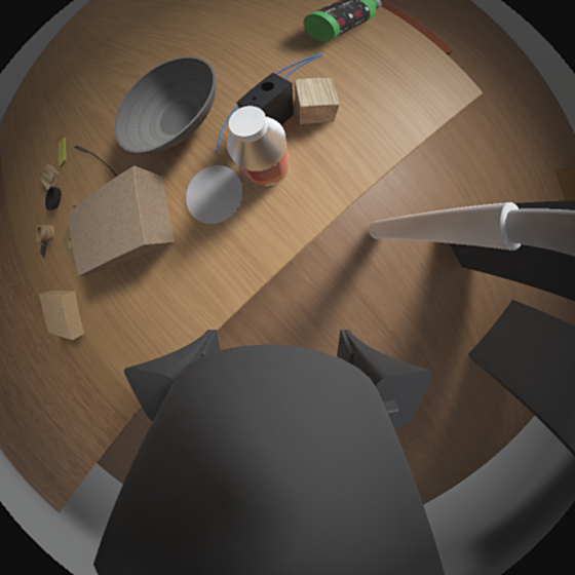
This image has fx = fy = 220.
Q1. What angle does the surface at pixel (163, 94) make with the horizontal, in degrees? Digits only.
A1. 45

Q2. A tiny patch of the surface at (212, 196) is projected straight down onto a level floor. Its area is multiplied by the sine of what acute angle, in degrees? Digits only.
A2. 90

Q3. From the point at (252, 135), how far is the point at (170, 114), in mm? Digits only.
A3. 253

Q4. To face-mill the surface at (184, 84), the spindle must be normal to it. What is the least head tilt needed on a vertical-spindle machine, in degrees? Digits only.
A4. 46

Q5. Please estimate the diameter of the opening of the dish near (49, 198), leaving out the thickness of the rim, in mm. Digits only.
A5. 49

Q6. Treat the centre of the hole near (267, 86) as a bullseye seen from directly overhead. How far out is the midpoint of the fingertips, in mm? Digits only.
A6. 240

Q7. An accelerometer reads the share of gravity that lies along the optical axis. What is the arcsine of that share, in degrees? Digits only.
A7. 77

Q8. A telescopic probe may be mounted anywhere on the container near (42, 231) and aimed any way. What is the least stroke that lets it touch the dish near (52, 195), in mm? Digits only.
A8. 35

